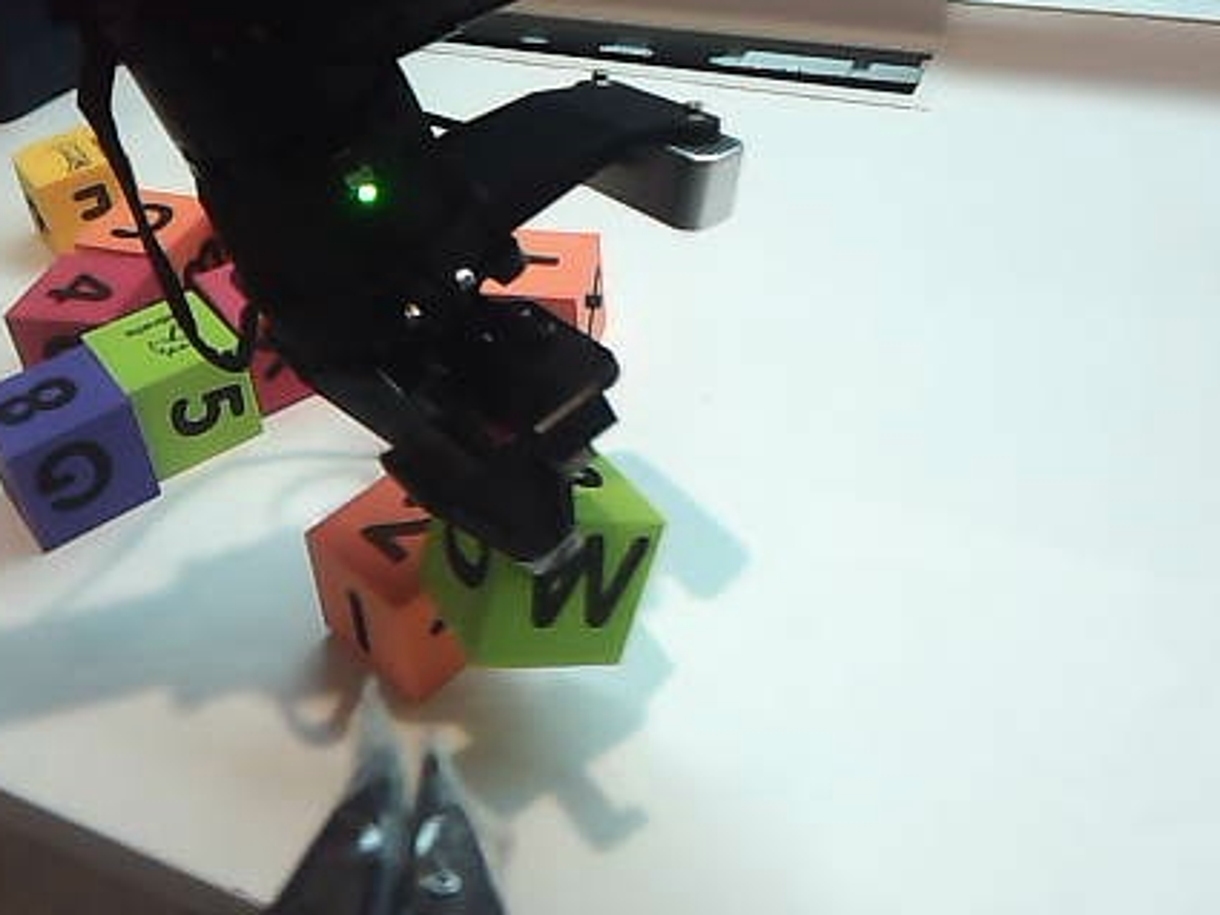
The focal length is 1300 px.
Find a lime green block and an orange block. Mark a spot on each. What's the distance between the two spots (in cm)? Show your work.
Lime green block: at (572, 615), depth ≈ 38.4 cm
Orange block: at (368, 546), depth ≈ 43.3 cm
Difference in the image plane ≈ 6.7 cm
Depth difference = 43.3 - 38.4 = 4.9 cm
Straight-line distance = √(difference in the image plane² + depth difference²) = √(6.7² + 4.9²) = 8.3 cm
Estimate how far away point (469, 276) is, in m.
0.328
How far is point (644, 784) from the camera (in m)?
0.407
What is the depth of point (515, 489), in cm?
32.3
